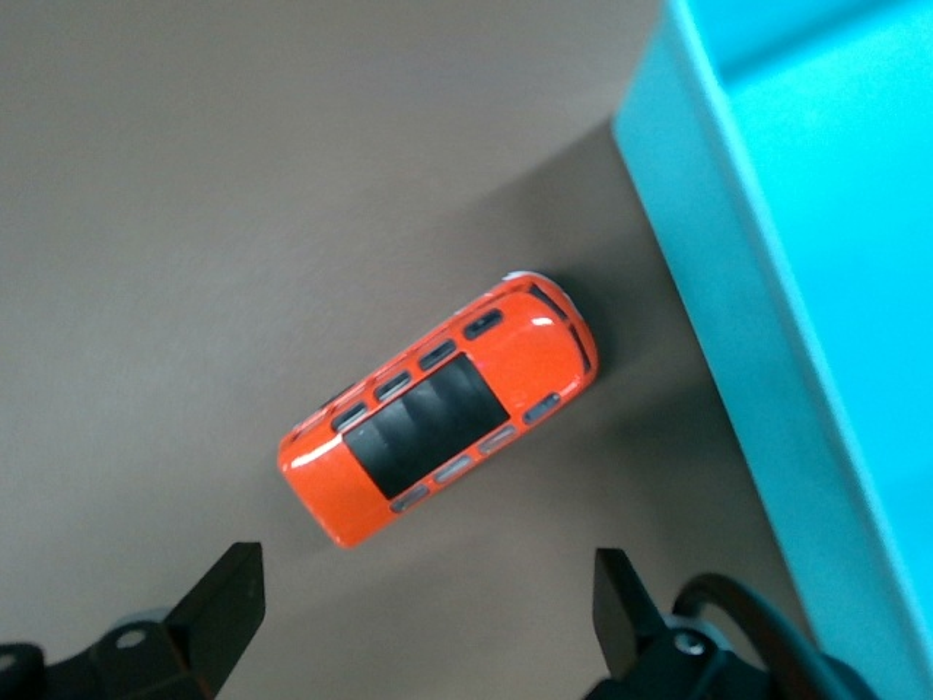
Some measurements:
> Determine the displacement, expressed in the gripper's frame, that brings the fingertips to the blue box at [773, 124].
right 133 millimeters, then up 143 millimeters, then forward 76 millimeters
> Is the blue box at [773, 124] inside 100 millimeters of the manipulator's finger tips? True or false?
false
